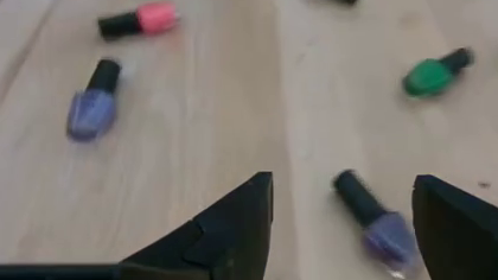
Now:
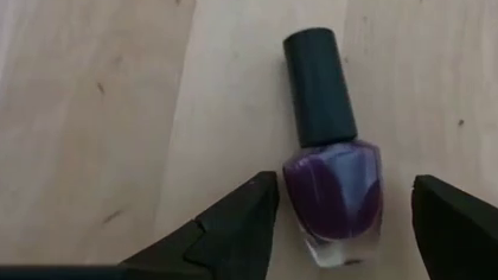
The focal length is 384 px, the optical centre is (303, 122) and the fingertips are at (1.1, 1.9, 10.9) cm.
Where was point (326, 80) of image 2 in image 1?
[364, 191]
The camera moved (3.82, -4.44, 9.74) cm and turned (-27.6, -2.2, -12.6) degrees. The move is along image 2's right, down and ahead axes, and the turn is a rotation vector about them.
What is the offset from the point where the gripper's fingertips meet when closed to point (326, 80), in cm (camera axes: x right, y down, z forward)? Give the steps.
Match in image 1: (364, 191)
Lens distortion: small
Corrected for the turn = (364, 191) rotated by (27.6, 2.2, 12.6) degrees = (385, 17)
Parallax in y = 17 - 80 = -63 px
Pixels from centre = 17 - 122 = -105 px
Depth = (focal length * move down - pixels from centre * move ahead) / parallax = (384 * (-4.44) - (-105) * 9.74) / (-63) = (-1704.96 - (-1022.7)) / (-63) = -682.26 / (-63) = 10.8 cm
Right of the camera = (x - centre x) * depth / focal length = (326 - 303) * 10.8 / 384 = 0.6 cm
Down from the camera = (y - centre y) * depth / focal length = (80 - 122) * 10.8 / 384 = -1.2 cm
Offset = (right, down, depth) - fingertips = (0.6, -1.2, 10.8) - (1.1, 1.9, 10.9) = (-0.5, -3.1, -0.1) cm
If I closed now, would that point be between the fingertips? no
